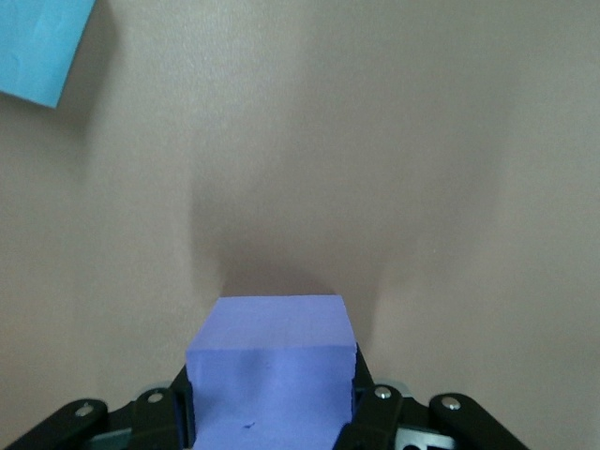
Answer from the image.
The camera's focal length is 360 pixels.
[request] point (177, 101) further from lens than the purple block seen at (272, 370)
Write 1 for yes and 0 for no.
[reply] 1
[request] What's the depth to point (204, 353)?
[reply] Point (204, 353) sits about 12.0 cm away.
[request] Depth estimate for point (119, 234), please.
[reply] Roughly 17.1 cm.
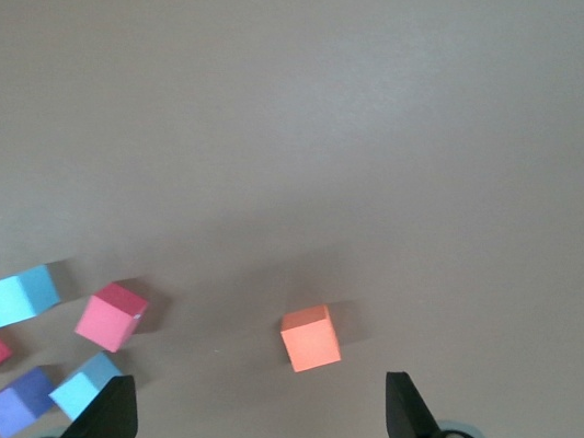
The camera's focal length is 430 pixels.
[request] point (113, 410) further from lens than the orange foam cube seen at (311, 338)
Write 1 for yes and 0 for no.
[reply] 0
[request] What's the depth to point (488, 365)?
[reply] Point (488, 365) sits about 60.0 cm away.
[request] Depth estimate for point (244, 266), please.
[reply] Roughly 59.0 cm.
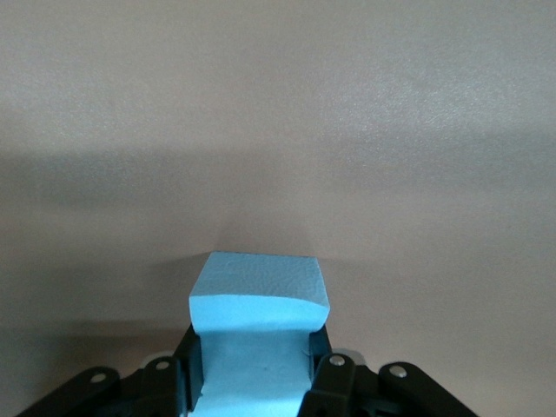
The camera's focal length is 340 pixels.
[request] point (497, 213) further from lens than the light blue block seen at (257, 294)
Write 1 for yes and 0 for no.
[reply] 1
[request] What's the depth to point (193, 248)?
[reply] Point (193, 248) sits about 18.8 cm away.
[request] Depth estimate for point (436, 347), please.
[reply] Roughly 20.5 cm.
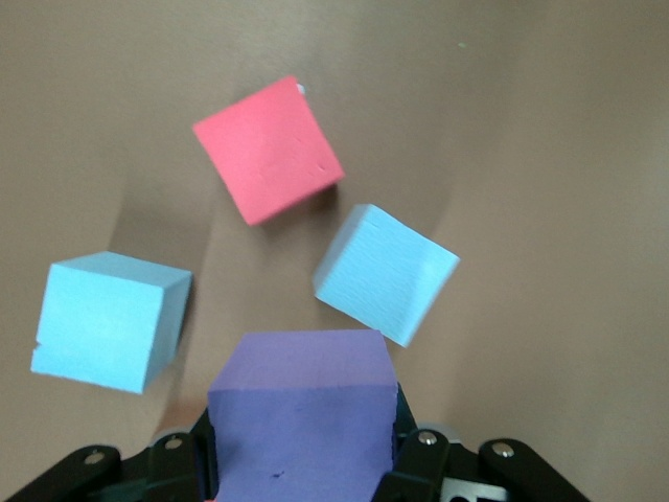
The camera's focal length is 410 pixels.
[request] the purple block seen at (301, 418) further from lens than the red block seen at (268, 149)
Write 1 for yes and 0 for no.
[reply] 0
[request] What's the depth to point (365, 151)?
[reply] Point (365, 151) sits about 27.5 cm away.
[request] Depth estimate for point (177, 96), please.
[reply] Roughly 26.2 cm.
